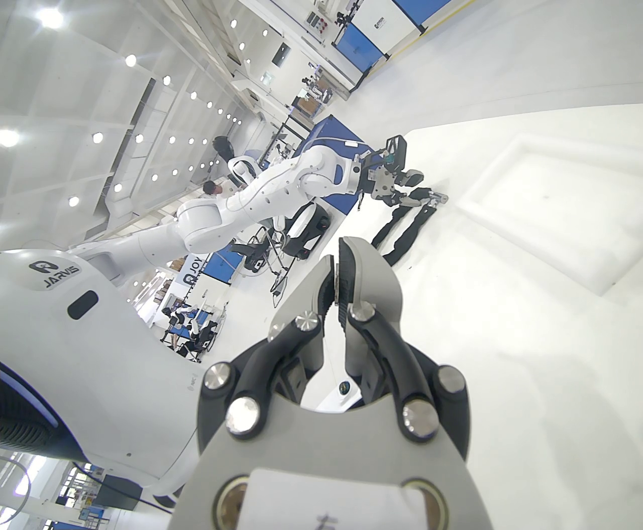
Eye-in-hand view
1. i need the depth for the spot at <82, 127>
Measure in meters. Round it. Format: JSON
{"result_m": 3.60}
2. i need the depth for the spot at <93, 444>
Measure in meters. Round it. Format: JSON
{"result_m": 0.33}
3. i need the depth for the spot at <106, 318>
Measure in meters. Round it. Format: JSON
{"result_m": 0.40}
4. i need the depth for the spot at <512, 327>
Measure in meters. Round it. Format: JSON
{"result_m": 0.29}
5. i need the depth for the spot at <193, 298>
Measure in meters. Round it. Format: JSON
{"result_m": 4.23}
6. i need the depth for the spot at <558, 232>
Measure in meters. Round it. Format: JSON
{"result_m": 0.30}
